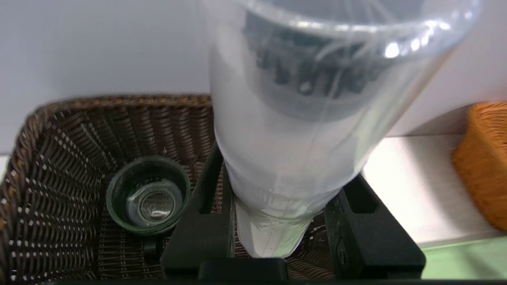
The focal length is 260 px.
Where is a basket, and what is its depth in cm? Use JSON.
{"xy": [479, 154], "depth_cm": 33.1}
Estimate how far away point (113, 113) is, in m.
0.250
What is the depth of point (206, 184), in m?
0.123
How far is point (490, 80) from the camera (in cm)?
33.4
